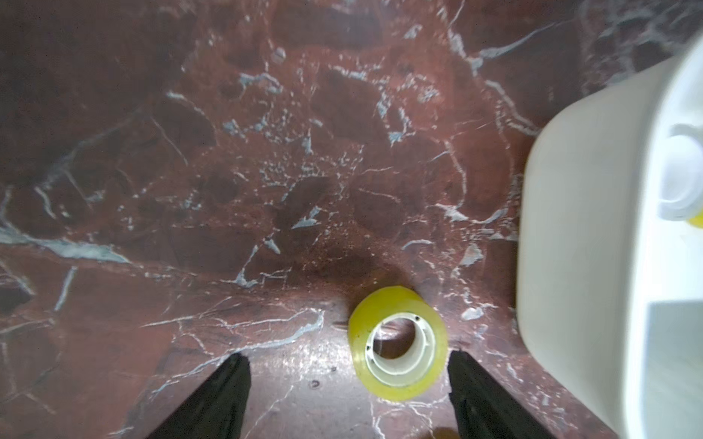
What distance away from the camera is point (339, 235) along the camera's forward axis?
13.2 centimetres

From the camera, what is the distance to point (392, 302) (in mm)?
125

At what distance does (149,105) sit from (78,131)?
0.033m

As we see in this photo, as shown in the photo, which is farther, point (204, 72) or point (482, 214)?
point (482, 214)

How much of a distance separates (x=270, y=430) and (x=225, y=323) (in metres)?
0.060

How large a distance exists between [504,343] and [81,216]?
0.229 meters

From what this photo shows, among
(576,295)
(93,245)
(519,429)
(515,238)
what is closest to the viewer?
(519,429)

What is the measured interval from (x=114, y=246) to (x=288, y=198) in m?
0.084

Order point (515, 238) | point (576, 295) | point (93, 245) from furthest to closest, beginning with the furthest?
point (515, 238)
point (93, 245)
point (576, 295)

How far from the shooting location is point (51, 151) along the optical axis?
4.40 inches

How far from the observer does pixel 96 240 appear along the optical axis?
0.383ft

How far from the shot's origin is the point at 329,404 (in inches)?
5.44

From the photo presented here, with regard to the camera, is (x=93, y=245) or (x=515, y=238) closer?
(x=93, y=245)

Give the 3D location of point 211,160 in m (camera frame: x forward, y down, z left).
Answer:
(0.121, -0.026, 0.067)

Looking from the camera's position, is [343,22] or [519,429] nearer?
[519,429]

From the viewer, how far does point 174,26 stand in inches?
4.51

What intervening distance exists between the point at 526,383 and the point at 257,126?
0.206 m

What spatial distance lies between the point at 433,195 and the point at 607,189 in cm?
6.6

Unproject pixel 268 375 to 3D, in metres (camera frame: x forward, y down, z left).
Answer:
(0.133, 0.077, 0.044)

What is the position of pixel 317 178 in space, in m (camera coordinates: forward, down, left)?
(0.128, -0.020, 0.018)

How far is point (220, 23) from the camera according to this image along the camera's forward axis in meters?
0.117

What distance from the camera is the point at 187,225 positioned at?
0.122 m

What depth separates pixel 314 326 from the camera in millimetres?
134
